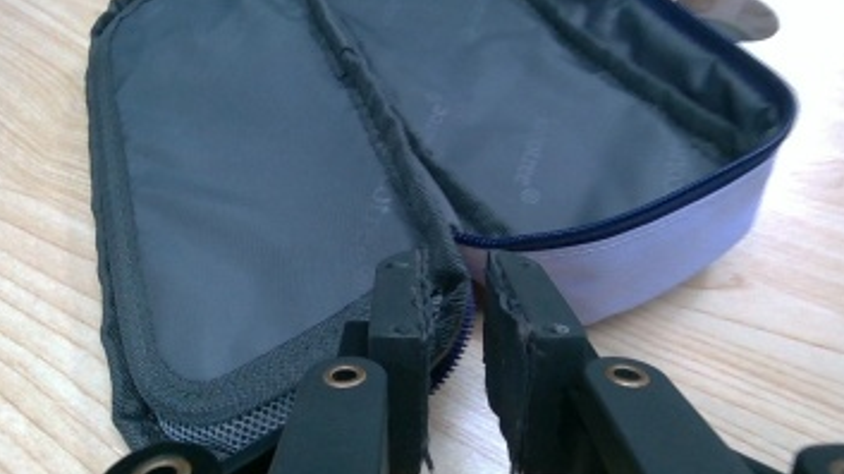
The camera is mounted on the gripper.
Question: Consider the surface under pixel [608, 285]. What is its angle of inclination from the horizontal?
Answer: 75 degrees

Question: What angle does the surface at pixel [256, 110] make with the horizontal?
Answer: 6 degrees

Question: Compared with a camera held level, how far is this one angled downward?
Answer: 54 degrees

